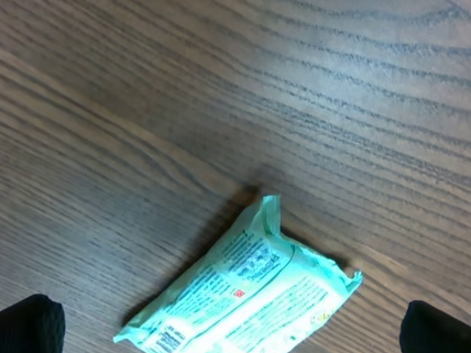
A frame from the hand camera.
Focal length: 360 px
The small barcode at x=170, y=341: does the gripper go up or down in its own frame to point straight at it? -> It's down in the gripper's frame.
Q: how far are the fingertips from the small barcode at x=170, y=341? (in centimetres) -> approx 12.0cm
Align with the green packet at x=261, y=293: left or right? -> Pretty sure it's right.
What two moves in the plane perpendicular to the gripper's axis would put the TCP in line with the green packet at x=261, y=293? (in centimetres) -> Move the gripper 1.7cm to the right and 5.4cm down.
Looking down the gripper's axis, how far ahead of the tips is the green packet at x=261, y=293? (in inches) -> That'd be 2.7in.
